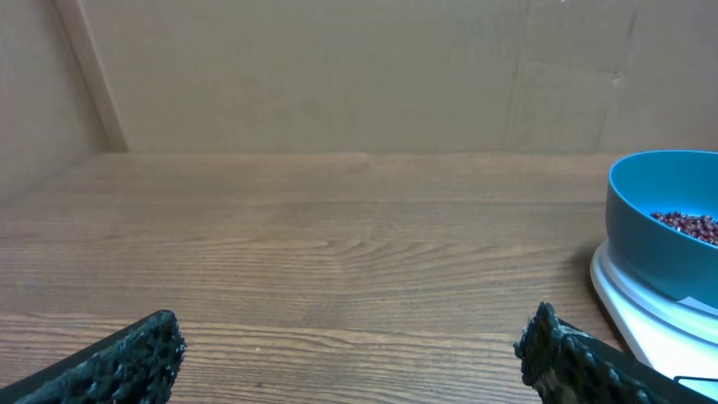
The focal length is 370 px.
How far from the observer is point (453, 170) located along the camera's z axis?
0.54 metres

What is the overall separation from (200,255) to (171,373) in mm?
322

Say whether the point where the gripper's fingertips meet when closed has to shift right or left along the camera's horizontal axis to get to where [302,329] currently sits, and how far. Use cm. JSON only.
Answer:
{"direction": "left", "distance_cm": 4.7}

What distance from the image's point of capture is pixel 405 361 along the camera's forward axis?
26.8cm

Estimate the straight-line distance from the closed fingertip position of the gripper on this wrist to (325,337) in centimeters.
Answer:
21.0

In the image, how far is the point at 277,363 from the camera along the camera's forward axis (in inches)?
10.68

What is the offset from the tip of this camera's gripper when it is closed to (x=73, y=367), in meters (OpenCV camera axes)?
(-0.050, -0.005, -0.032)

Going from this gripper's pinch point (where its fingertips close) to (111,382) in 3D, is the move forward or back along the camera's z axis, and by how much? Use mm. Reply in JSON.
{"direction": "back", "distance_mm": 24}

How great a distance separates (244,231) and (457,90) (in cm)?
37.6

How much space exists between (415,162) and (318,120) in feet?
0.57

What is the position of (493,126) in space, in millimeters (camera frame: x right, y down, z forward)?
(210, -123, 581)

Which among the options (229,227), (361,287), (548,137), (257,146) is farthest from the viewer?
(257,146)

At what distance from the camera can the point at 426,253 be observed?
1.238ft

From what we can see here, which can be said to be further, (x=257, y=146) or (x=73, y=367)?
(x=257, y=146)

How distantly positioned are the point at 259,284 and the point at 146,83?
0.45 metres

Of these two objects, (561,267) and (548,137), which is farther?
(548,137)

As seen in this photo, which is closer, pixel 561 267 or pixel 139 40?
pixel 561 267

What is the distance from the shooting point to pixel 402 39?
530mm

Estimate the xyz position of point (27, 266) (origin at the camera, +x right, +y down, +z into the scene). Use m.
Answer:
(-0.355, 0.068, 0.384)

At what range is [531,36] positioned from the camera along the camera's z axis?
513 mm

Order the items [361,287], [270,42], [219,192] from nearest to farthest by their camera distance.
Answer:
[361,287] → [219,192] → [270,42]

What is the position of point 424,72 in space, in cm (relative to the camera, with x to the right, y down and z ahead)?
(9.6, -19.7, 55.0)

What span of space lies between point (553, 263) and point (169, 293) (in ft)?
1.22

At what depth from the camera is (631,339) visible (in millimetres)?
260

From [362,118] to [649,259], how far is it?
0.43 m

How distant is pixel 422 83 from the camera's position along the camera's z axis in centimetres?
55.8

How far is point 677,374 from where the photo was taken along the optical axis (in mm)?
233
